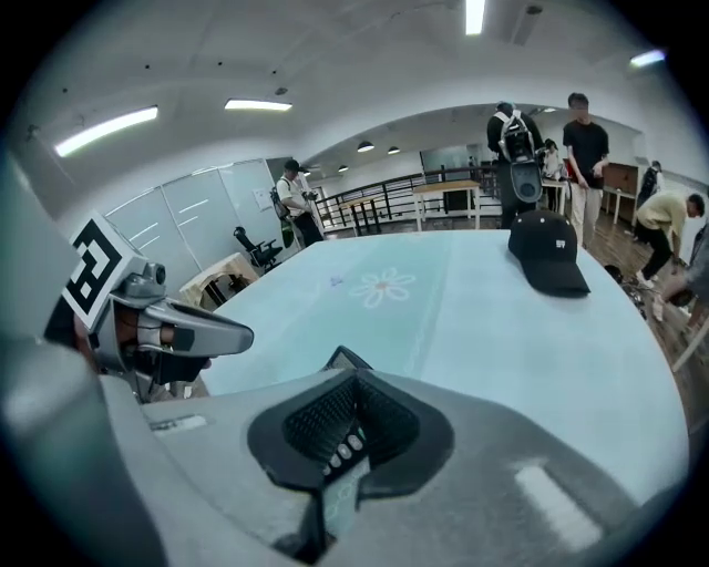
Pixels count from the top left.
From this vantage point, how far off is the spot at (438, 218)? A rough figure will do.
Answer:
3156 mm
From this vantage point, how far off is the spot at (319, 349)? A rough figure will do.
Answer:
278 mm
From this vantage point, how far off is the spot at (432, 241)? A rough figure will do.
Answer:
528 mm
From this vantage point, how far off is the spot at (268, 362)? A rough figure will do.
Answer:
274 mm
